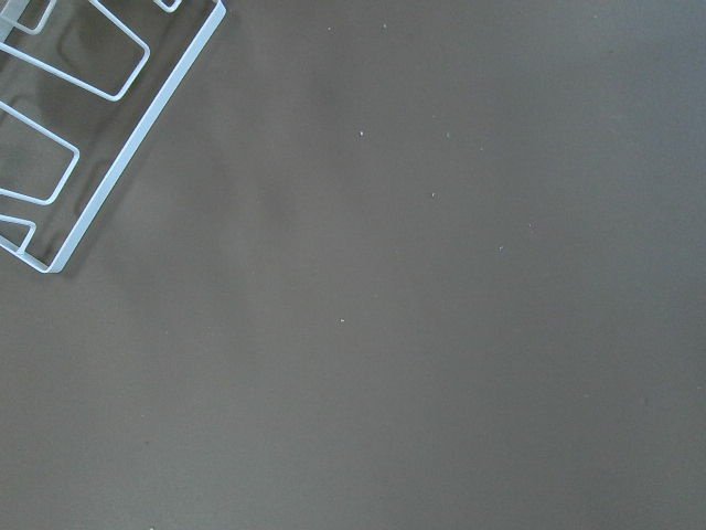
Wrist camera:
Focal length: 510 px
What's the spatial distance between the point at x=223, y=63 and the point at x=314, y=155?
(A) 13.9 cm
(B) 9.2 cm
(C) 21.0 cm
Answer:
(B) 9.2 cm
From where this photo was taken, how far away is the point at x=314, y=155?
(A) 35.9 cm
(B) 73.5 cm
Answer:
(A) 35.9 cm
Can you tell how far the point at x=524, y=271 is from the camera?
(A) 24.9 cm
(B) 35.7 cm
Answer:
(B) 35.7 cm
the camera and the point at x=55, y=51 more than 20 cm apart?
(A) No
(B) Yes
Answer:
(B) Yes
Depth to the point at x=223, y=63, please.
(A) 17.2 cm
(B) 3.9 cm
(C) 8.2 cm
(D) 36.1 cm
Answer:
(D) 36.1 cm
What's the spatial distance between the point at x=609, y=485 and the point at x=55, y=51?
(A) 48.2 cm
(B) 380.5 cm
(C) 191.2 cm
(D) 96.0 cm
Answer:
(A) 48.2 cm
